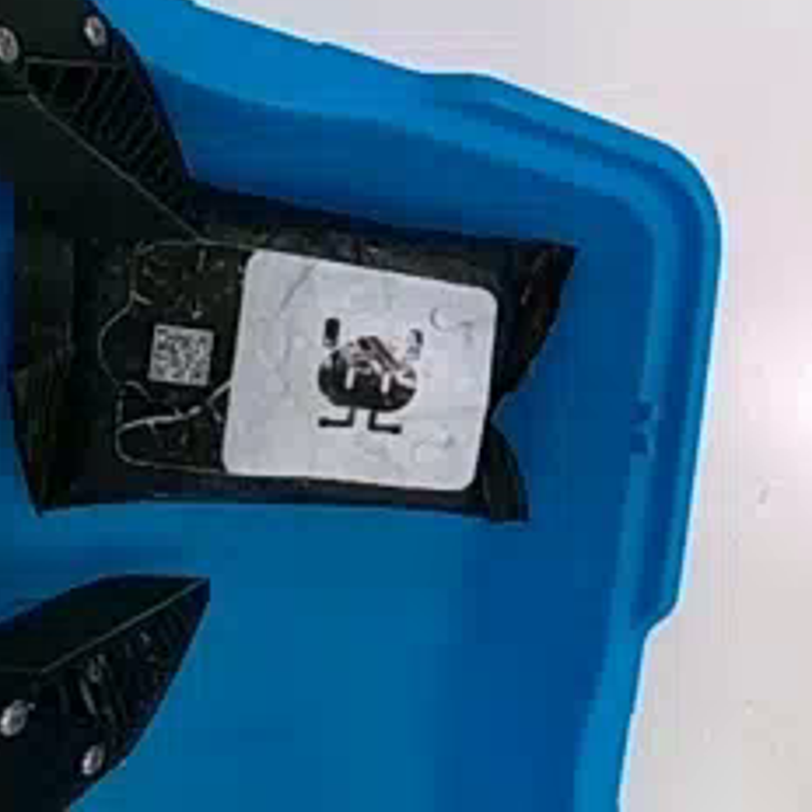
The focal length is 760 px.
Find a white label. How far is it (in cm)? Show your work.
Pixel: (358, 397)
Endpoints: (237, 361), (487, 394)
Size in the image = √((487 − 237)² + (394 − 361)²) = 252 px
Real size ≈ 6.7 cm
Distance from the camera = focal length × real size ÷ size in the image = 760 × 6.7 ÷ 252 = 20.2 cm
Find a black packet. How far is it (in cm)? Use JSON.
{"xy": [127, 306], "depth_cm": 18.0}
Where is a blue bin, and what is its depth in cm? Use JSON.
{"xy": [407, 680], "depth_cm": 24.6}
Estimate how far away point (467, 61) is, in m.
0.25
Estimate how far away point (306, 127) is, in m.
0.16
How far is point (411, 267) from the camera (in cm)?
20.3
